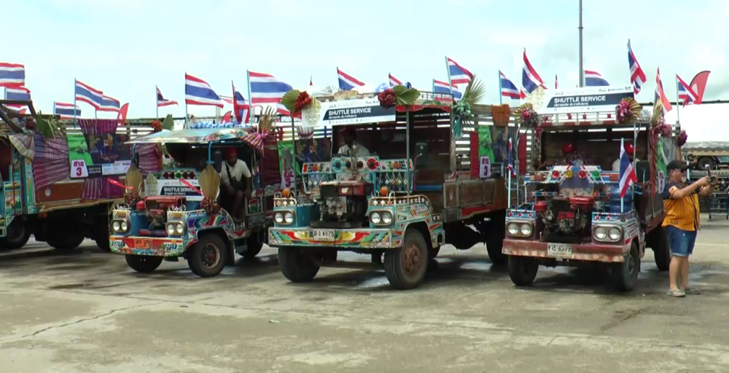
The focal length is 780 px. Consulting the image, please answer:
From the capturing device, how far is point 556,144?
1212 centimetres

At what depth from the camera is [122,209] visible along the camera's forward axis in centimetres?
1241

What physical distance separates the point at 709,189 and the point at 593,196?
1.40m

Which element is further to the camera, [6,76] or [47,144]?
[6,76]

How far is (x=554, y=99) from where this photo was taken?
424 inches

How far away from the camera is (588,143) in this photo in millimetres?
12062

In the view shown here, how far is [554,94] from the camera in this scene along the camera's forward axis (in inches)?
424

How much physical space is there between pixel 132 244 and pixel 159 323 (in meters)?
3.78

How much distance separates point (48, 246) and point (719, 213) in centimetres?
1927

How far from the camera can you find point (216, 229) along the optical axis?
12.4 meters

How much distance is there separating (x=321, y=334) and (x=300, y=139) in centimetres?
540

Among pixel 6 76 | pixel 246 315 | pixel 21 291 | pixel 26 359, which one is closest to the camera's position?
pixel 26 359

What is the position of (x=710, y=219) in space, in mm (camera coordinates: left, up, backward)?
(-9589, -919, -21734)

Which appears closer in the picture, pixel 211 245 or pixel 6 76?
pixel 211 245

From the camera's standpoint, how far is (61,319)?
348 inches

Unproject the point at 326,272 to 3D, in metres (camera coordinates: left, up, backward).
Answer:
(0.60, -1.38, -12.53)

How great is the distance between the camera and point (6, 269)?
13.7m

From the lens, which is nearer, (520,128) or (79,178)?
(520,128)

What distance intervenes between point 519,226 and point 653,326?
259cm

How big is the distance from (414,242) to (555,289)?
6.46ft

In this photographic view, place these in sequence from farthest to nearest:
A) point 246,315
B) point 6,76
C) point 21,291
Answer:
1. point 6,76
2. point 21,291
3. point 246,315

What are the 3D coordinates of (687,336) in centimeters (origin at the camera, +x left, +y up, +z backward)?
(-304, -141, -737)

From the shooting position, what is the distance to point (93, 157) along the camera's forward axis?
1580 cm
